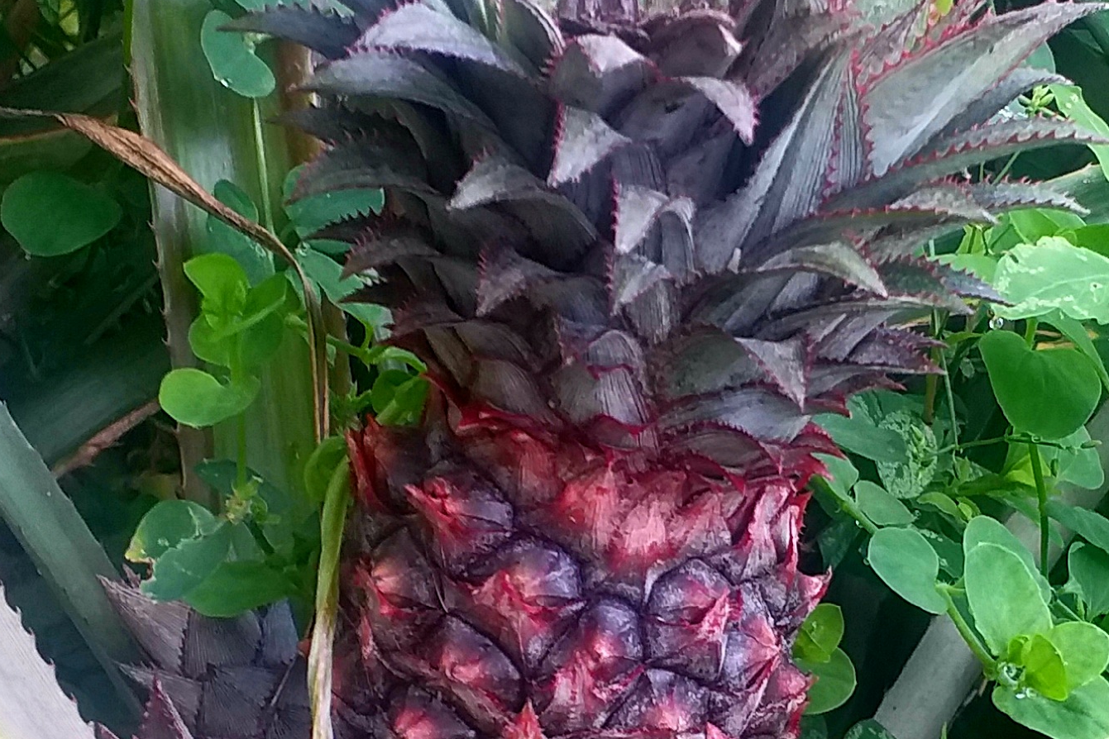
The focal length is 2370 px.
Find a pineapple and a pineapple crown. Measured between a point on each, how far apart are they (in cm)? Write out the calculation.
Pineapple: at (615, 382), depth ≈ 44.2 cm
Pineapple crown: at (649, 135), depth ≈ 43.0 cm
Difference across the image ≈ 4.5 cm
Depth difference = 44.2 - 43.0 = 1.2 cm
Total distance = sqrt(difference across the image^2 + depth difference^2) = sqrt(4.5^2 + 1.2^2) = 4.7 cm
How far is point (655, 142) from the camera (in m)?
0.431
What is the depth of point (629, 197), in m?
0.418
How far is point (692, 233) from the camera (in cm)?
43.3
